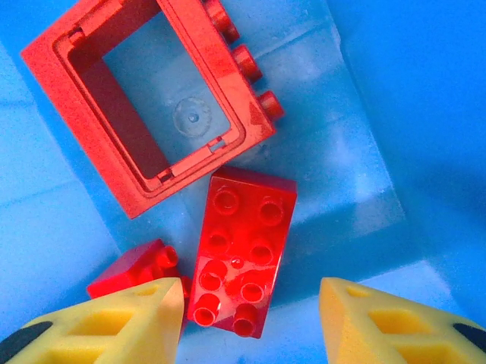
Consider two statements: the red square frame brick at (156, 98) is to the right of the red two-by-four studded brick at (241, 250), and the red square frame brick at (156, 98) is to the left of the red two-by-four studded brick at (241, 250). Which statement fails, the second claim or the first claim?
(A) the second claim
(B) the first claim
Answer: (B) the first claim
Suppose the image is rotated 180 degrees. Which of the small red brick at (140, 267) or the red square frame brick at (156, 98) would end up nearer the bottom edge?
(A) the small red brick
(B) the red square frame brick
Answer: (B) the red square frame brick
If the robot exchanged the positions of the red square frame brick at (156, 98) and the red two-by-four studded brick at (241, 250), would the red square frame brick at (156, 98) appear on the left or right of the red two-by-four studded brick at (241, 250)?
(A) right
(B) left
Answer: (A) right
